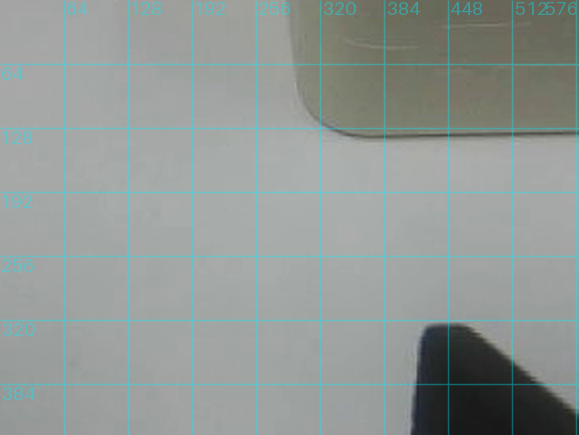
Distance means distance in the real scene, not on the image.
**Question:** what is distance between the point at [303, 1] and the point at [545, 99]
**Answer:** approx 11.6 cm

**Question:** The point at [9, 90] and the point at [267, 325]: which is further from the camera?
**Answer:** The point at [9, 90], it's more distant.

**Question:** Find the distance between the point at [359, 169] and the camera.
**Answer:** 46.3 cm from the camera.

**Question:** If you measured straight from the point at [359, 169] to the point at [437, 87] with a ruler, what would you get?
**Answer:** roughly 5.1 cm

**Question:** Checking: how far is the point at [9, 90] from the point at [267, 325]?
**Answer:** roughly 17.6 cm

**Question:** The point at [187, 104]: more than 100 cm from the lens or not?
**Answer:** no

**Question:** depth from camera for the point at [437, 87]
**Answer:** About 44.3 cm.

